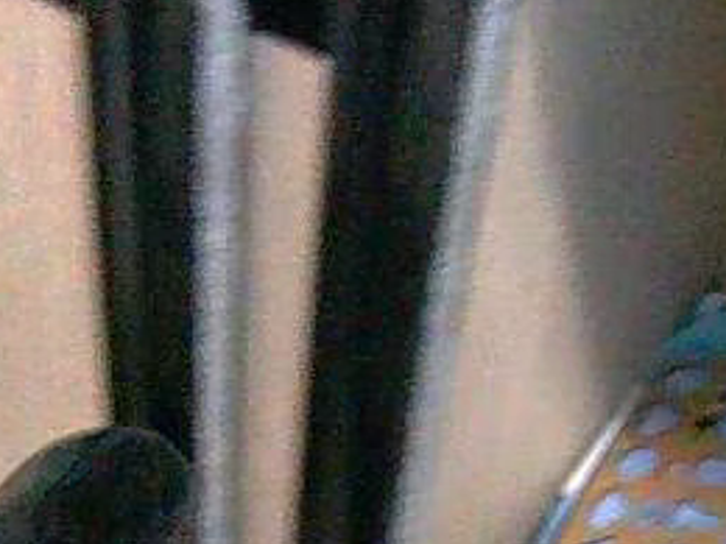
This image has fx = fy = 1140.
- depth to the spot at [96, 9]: 31 cm
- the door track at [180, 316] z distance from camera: 36 cm
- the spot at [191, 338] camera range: 36 cm
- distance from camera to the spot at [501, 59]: 29 cm
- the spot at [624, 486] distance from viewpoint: 66 cm
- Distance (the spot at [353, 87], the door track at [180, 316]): 10 cm
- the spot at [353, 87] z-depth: 30 cm
